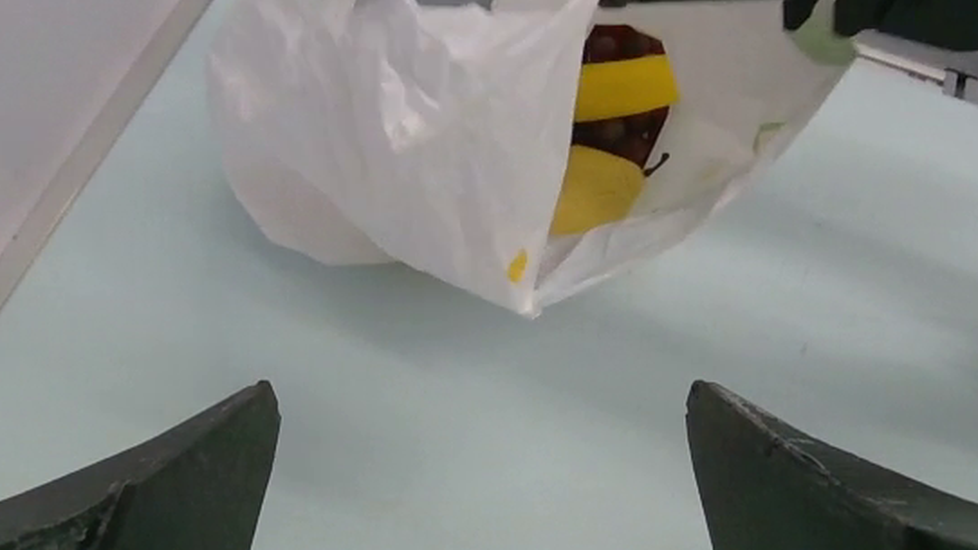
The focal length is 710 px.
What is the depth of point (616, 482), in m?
0.46
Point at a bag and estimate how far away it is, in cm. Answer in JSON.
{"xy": [408, 116], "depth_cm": 21.5}
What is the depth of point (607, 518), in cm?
45.0
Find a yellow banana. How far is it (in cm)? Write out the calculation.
Pixel: (627, 85)
Opposite edges: (620, 61), (627, 116)
Size in the image = sqrt((627 - 620)^2 + (116 - 61)^2) = 55 px
Actual size: about 3.8 cm
Distance from the camera = focal length * actual size / size in the image = 710 * 3.8 / 55 = 49.1 cm
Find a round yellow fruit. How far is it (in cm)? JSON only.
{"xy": [596, 190], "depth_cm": 47.2}
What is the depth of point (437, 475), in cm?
45.6
